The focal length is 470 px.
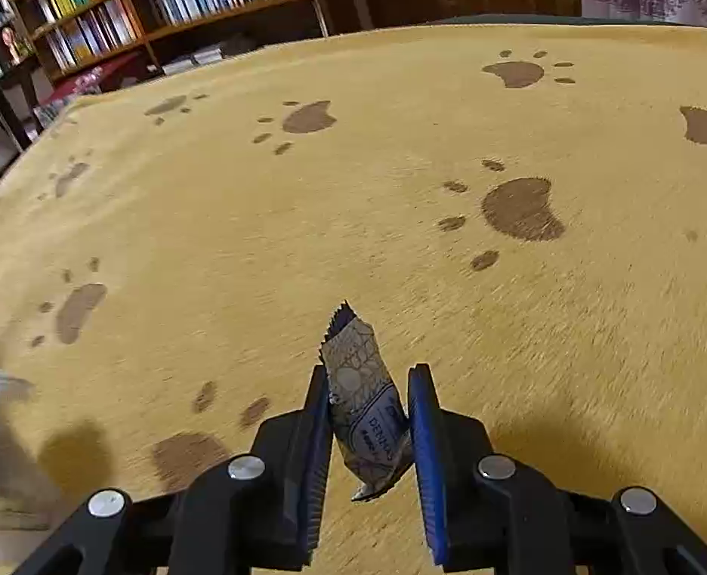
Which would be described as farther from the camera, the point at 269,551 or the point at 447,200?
the point at 447,200

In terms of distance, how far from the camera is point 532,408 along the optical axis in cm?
14.6

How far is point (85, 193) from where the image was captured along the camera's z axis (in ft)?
1.050

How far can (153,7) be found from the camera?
152.6cm

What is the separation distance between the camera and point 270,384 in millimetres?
179

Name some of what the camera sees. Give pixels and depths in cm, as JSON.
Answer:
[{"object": "small blue-white wrapped snack", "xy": [362, 403], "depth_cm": 10.8}]

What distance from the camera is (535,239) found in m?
0.190

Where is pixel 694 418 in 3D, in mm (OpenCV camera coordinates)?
(115, 47, 123)

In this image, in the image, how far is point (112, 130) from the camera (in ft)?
1.257

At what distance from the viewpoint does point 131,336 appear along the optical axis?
8.50 inches

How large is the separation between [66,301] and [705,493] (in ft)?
1.070

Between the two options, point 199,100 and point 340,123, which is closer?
point 340,123

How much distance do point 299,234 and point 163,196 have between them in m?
0.120

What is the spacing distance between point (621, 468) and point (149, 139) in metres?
0.387

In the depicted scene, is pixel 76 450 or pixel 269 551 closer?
pixel 269 551

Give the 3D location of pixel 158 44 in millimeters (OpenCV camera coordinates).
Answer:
(-832, -1004, 1645)

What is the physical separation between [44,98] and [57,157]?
7.279 ft

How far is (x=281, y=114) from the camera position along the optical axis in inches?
12.49
